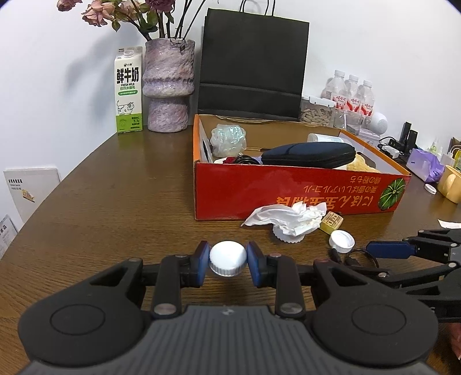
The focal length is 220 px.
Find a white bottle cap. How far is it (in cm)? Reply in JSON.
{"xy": [228, 258], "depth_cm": 13.3}
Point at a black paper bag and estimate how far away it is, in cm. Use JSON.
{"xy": [251, 66], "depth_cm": 45.4}
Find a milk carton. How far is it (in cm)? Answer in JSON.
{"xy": [129, 92], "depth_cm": 46.9}
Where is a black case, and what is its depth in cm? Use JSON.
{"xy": [308, 154], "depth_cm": 23.3}
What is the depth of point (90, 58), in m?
0.473
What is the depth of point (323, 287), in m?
0.073
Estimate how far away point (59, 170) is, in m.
0.658
